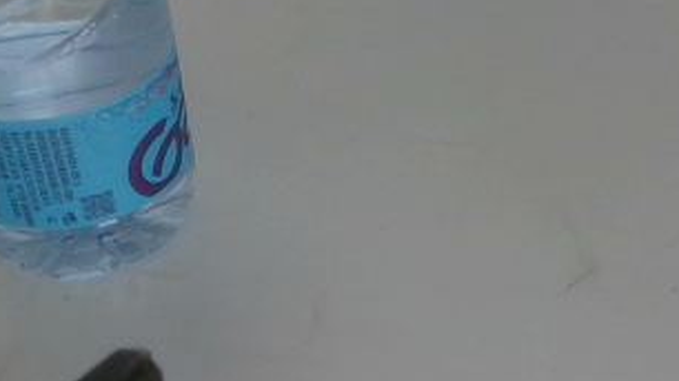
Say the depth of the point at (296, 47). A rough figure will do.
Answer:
Roughly 38 cm.
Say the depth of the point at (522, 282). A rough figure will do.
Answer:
Roughly 30 cm.
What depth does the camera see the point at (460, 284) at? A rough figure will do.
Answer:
Roughly 29 cm.
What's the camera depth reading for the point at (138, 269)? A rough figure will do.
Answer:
Roughly 30 cm.
